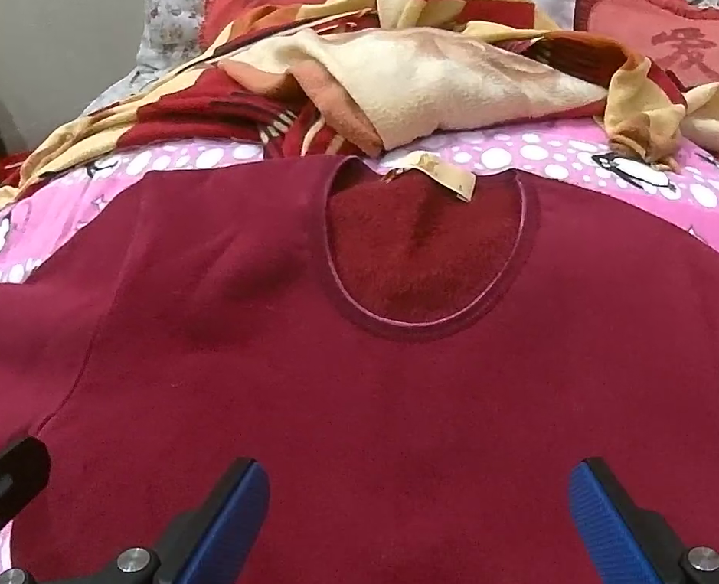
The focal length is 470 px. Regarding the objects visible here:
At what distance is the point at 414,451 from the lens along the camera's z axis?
0.524 feet

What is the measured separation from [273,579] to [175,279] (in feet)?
0.470

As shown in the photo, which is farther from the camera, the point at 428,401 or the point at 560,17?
the point at 560,17

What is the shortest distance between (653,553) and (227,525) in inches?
3.30

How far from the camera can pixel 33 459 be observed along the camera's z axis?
4.63 inches

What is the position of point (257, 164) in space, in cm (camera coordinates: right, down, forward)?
(-5.6, -7.0, 24.8)

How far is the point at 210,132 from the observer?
311mm

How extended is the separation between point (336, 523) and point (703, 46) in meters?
0.800

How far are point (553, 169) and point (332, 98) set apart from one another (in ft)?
0.436

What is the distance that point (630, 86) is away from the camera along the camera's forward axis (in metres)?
0.278

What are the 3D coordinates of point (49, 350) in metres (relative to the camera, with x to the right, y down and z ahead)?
(-0.171, 0.027, 0.216)

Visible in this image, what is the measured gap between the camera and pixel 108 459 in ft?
0.596

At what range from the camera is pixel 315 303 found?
206 mm

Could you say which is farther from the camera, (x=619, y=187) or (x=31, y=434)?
(x=619, y=187)

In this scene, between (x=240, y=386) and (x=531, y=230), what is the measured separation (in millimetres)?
143

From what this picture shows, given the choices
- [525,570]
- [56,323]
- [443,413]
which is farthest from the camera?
[56,323]

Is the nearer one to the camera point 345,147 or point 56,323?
point 56,323

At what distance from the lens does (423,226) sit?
0.210 m

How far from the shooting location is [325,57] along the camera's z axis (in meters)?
0.275

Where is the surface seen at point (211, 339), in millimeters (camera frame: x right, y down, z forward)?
(-68, 20, 207)

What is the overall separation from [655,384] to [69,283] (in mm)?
301

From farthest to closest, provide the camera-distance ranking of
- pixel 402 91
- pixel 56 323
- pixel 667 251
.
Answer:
pixel 402 91
pixel 56 323
pixel 667 251

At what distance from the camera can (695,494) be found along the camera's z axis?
127 mm
